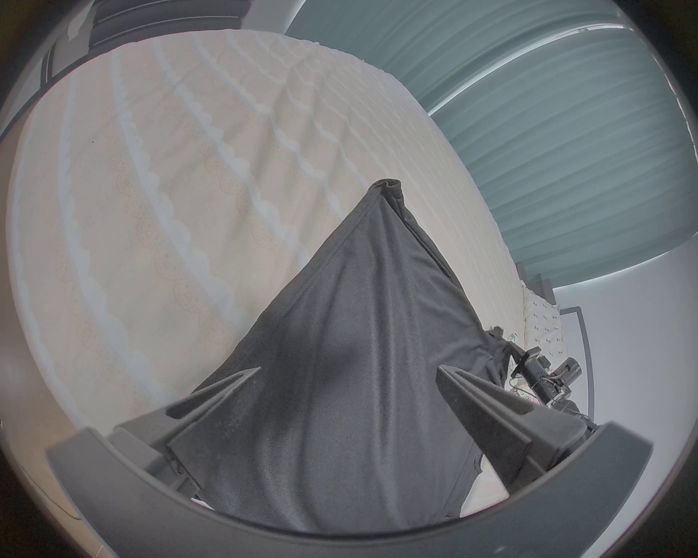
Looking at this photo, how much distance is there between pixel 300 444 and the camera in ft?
0.39

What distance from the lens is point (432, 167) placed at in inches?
18.20

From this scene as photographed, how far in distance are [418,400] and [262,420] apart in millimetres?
188

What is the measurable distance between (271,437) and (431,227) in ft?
1.25

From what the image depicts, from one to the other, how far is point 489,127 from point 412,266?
143.4cm

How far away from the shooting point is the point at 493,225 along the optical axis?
2.853ft

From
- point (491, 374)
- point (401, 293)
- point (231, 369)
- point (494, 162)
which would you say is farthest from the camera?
point (494, 162)

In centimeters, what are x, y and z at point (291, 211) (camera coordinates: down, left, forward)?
(-6.3, 5.3, 16.8)

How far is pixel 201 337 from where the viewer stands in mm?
104

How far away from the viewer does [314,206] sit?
18.4 cm

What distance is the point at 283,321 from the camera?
0.450ft

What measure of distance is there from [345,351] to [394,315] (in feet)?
0.26

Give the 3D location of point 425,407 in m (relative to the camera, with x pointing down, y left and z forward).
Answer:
(0.172, -0.103, 0.210)

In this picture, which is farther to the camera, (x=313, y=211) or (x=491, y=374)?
(x=491, y=374)

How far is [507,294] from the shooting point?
2.223 feet

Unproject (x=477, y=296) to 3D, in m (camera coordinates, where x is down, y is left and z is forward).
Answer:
(0.045, -0.318, 0.408)

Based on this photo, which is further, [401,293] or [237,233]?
[401,293]

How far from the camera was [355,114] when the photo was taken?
0.30 m

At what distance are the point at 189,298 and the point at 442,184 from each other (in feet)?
1.94

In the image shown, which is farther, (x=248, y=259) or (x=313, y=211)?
(x=313, y=211)

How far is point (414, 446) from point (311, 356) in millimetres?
193

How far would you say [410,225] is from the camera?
27.2cm

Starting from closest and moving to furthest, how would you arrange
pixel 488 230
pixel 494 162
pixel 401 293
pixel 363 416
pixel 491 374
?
1. pixel 363 416
2. pixel 401 293
3. pixel 491 374
4. pixel 488 230
5. pixel 494 162
